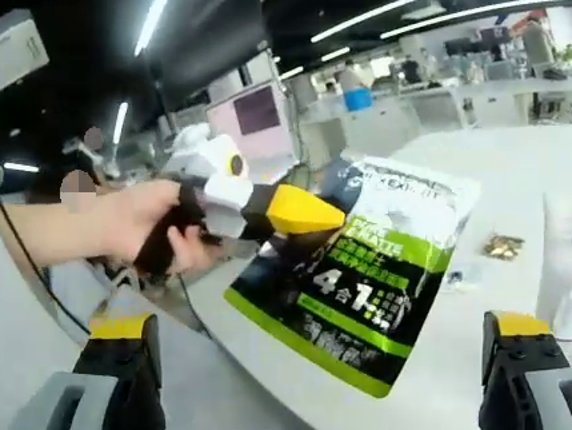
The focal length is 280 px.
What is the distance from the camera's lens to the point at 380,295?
0.146 m

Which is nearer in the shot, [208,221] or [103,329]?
[103,329]

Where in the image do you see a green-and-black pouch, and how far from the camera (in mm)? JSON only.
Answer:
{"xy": [364, 274], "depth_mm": 158}

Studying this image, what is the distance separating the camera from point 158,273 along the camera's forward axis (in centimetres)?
23.7

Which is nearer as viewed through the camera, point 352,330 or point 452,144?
point 352,330

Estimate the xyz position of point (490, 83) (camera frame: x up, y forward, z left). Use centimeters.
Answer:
(154.2, 243.7, -239.2)

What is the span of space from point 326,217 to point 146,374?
14.3cm

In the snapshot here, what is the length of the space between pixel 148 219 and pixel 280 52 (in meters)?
5.267

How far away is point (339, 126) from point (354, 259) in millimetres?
3463

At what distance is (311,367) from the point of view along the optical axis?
0.313m

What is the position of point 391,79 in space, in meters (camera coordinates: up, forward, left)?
(2.410, 4.365, -1.838)

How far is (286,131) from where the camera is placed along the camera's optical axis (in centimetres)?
74.5

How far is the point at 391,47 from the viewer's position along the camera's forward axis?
13.614 ft

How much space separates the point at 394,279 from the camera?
14.9 cm

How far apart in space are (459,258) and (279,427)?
349 mm

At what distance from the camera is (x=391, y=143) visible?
2631mm

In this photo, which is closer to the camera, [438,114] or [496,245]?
[496,245]

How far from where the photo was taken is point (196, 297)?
568mm
